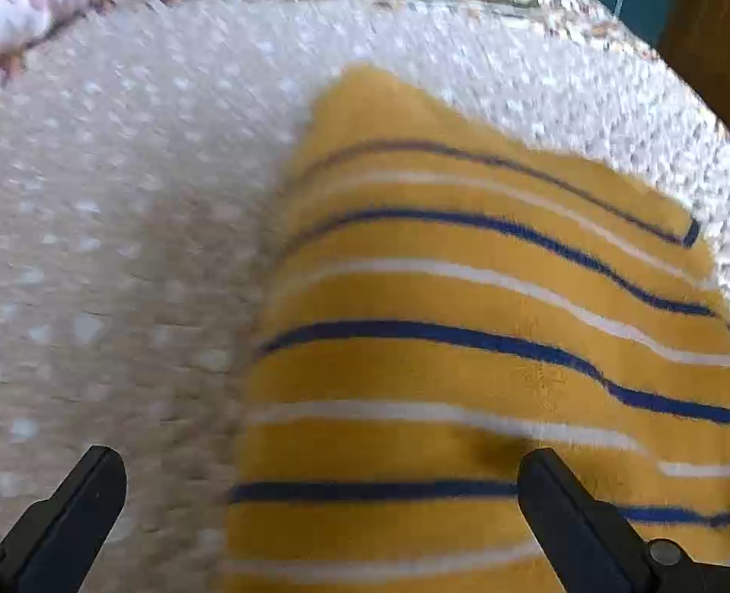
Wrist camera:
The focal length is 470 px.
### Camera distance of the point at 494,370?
The distance from the camera to the point at 494,370 comes out to 0.119 m.

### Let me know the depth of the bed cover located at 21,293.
The camera sees the bed cover located at 21,293 at a depth of 0.202 m.

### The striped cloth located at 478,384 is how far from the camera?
The striped cloth located at 478,384 appears at a camera distance of 0.118 m.

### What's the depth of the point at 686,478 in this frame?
From where the picture was taken, the point at 686,478 is about 0.122 m away.

